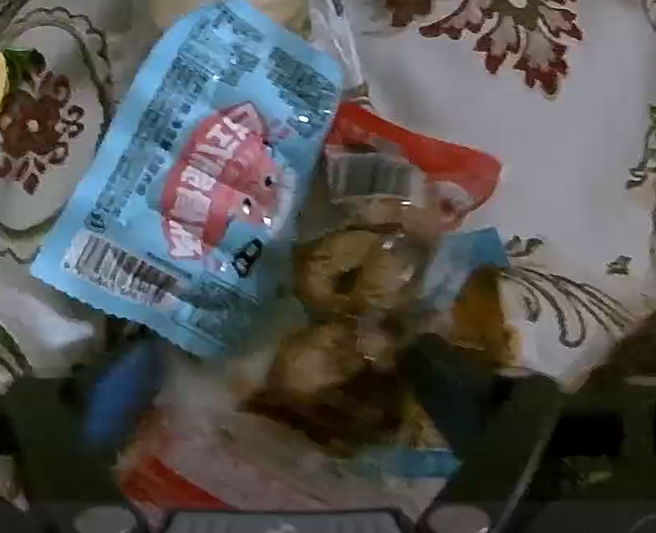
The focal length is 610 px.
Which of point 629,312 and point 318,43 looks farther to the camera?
point 629,312

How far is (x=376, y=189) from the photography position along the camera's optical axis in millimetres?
168

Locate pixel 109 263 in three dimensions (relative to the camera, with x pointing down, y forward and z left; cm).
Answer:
(0.0, 14.3, 5.4)

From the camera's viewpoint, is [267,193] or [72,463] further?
[267,193]

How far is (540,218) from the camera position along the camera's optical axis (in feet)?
0.709

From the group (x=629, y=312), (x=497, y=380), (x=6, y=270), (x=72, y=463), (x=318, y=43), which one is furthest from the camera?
(x=629, y=312)

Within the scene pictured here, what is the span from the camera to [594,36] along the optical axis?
0.223 meters

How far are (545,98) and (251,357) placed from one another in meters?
0.151

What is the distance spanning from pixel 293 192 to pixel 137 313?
54mm

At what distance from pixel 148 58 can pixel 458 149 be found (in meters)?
0.098

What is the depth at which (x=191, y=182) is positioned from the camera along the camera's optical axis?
0.149 m

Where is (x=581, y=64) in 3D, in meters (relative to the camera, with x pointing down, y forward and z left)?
(-0.080, 0.221, -0.105)

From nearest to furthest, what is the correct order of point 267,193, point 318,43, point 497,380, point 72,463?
point 72,463, point 497,380, point 267,193, point 318,43

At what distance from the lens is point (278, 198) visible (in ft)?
0.536

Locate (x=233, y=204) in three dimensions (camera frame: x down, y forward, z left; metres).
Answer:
(-0.016, 0.155, 0.025)

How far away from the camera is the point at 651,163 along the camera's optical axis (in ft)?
0.783

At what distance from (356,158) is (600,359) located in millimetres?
110

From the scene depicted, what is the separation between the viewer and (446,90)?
20.7cm

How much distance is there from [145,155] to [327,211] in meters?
0.053

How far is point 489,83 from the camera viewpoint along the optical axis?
211 mm

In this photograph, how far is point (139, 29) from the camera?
0.508 ft

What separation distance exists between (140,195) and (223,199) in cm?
2.2
